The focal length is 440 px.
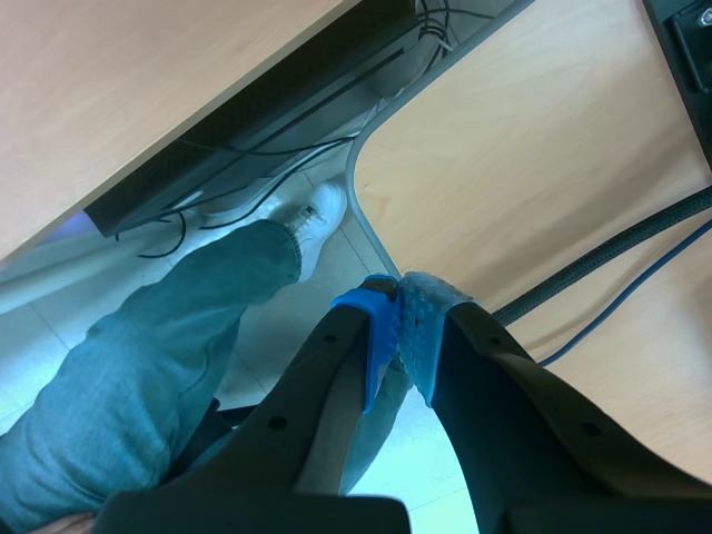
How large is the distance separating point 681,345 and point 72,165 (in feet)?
1.729

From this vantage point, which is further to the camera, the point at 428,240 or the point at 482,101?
the point at 428,240

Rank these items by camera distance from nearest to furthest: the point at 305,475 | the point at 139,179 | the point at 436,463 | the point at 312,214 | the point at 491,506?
the point at 305,475 < the point at 491,506 < the point at 139,179 < the point at 312,214 < the point at 436,463

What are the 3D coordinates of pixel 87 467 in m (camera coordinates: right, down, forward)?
(-0.408, 0.287, 0.649)

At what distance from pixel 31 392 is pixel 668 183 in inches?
62.17

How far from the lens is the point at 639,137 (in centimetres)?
31.3

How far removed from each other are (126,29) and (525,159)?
323 mm

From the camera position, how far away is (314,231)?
3.470ft

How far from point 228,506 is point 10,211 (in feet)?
1.531

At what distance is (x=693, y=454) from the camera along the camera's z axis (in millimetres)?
371

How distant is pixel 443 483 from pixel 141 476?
0.875m

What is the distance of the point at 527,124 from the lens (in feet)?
1.039

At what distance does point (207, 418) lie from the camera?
31.85 inches

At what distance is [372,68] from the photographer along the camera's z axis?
512mm

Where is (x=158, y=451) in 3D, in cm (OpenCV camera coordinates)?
(-33.1, 28.8, 71.4)

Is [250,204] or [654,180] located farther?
[250,204]

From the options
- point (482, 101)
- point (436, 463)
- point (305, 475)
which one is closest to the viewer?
point (305, 475)

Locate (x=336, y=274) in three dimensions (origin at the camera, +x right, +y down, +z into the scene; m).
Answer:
(-0.060, -0.006, 1.139)

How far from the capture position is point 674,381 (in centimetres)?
35.4

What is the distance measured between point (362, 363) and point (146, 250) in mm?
1103

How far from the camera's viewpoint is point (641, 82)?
30.2 centimetres

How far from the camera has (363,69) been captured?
1.611 ft

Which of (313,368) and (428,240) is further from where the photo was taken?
(428,240)
